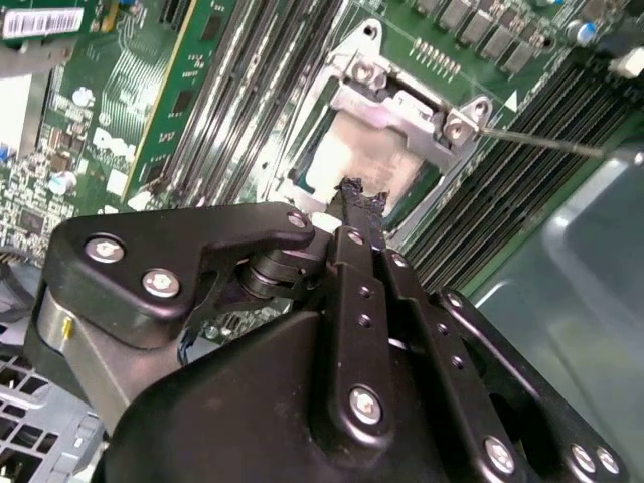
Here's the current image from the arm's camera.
The point at 282,420 is at a depth of 6.2 cm.
Seen from the camera, of the point at 46,420 and the point at 95,385 the further one is the point at 46,420.
In the depth comparison of the point at 244,389 and the point at 33,184, the closer one is the point at 244,389.
In this photo, of the point at 164,452 and the point at 110,233, the more distant one is the point at 110,233.
The segment joining the point at 282,420 and the point at 46,420 has a length of 23.2 cm.
The distance separating the point at 110,233 and the point at 164,452 is roughly 4.2 cm.
